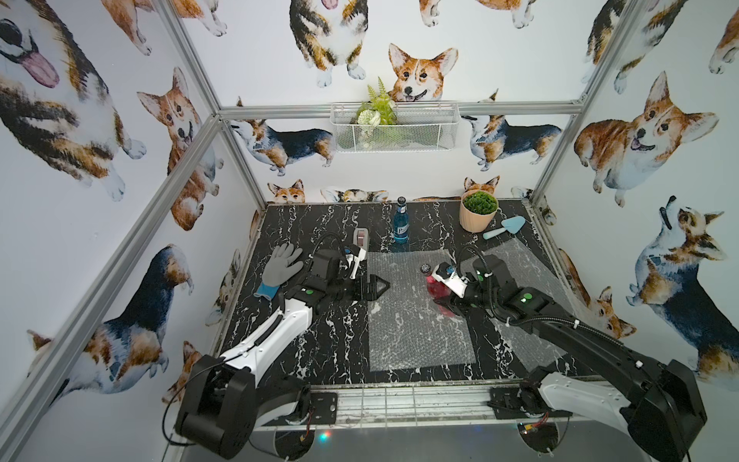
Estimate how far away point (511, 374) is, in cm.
80.9
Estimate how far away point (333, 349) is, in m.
0.855
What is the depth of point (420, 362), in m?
0.825
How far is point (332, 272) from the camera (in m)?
0.676
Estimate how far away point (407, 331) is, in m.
0.881
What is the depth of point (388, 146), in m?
0.922
